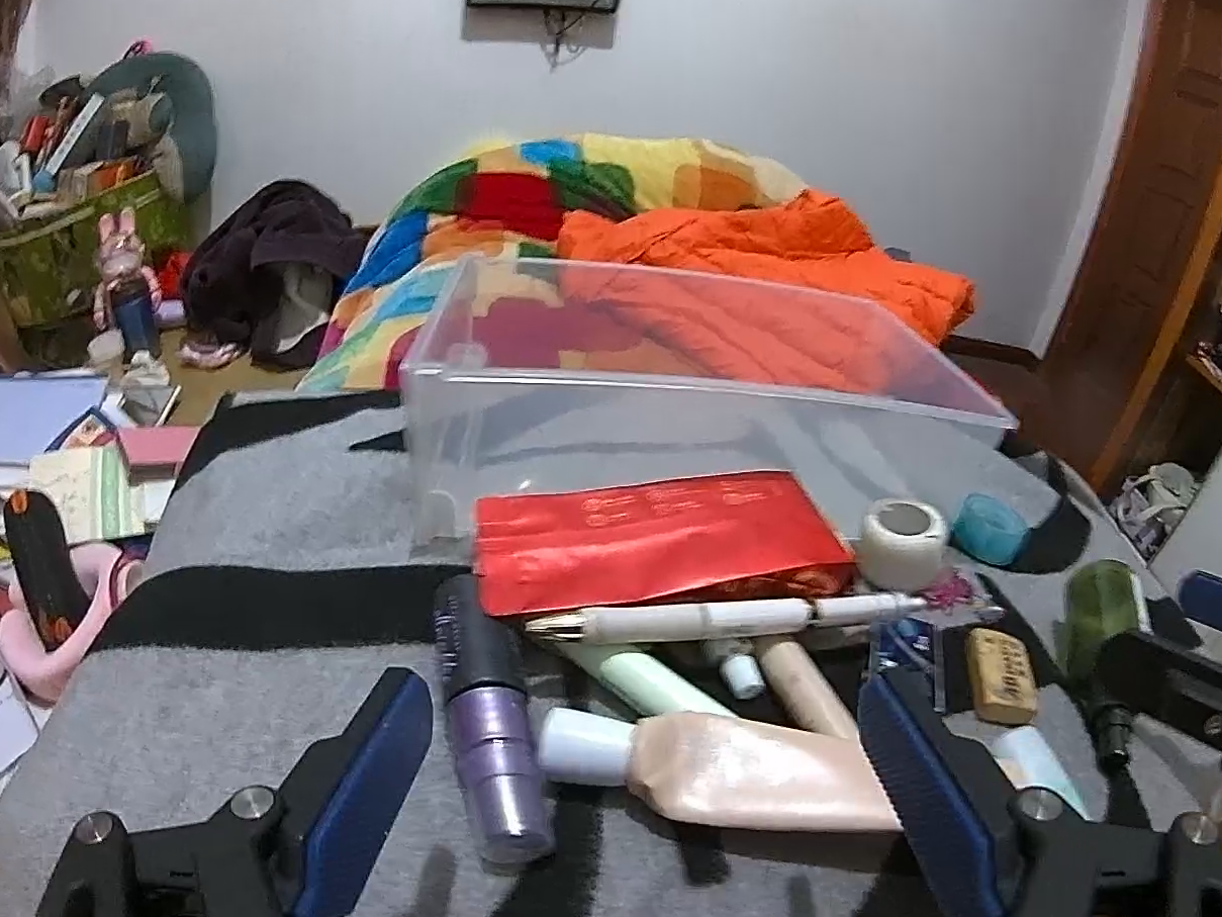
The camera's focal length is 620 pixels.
[request] Find a blue tape roll and give the pixel.
[reply] (990, 524)
[request] Give the pixel coordinates of the purple bottle.
[reply] (494, 737)
[request] Give the pixel coordinates of a white tape roll.
[reply] (902, 535)
